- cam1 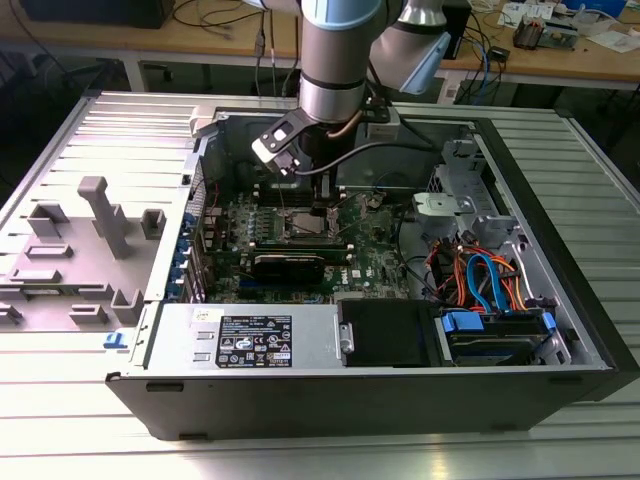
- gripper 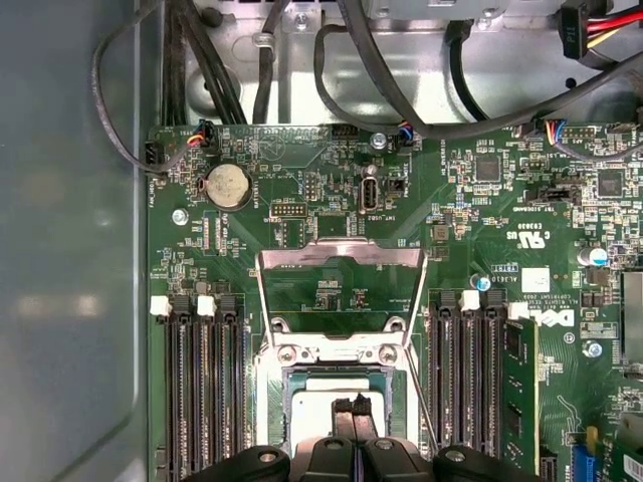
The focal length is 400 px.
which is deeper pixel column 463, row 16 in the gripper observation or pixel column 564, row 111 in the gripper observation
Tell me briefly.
Pixel column 564, row 111 in the gripper observation.
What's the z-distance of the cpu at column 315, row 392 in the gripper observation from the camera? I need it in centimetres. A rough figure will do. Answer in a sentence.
It's roughly 18 cm from the lens.
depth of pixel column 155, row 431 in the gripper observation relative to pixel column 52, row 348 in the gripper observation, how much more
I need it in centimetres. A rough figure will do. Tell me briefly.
Just about 6 cm.
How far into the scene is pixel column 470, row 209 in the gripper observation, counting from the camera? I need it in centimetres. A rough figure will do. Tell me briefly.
About 19 cm from the camera.
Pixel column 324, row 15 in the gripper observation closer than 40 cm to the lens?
yes
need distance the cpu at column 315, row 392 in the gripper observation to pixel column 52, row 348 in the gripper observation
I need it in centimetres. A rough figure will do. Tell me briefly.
Roughly 10 cm.
